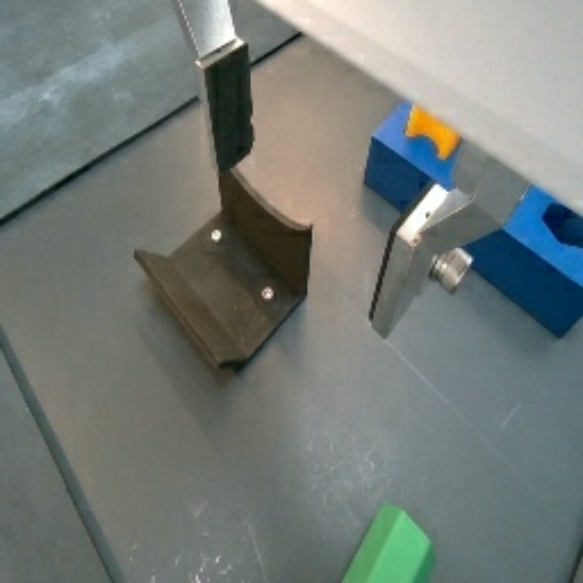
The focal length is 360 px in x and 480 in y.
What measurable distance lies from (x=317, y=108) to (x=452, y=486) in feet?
1.218

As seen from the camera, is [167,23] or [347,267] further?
[167,23]

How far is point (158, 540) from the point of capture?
0.250 meters

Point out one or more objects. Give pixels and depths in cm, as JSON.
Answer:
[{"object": "blue board", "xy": [524, 272], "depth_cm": 32.2}, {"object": "fixture", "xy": [231, 278], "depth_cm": 34.2}]

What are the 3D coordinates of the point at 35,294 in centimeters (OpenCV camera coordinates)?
(-24.0, 0.3, 33.9)

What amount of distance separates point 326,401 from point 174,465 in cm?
12.7

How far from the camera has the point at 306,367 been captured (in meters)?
0.311

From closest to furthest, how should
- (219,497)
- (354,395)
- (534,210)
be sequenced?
(219,497)
(354,395)
(534,210)

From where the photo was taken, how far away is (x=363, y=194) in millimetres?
406

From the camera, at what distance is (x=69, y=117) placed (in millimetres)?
401

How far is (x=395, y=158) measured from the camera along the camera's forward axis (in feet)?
1.205

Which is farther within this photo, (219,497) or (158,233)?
(158,233)

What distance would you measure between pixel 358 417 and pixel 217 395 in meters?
0.118

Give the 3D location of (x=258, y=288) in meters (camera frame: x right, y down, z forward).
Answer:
(-0.025, -0.002, 0.338)

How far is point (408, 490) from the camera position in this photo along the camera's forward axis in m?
0.268

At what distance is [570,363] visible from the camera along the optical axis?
31.7cm

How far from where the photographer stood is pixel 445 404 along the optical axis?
0.978ft

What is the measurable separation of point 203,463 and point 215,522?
0.111ft
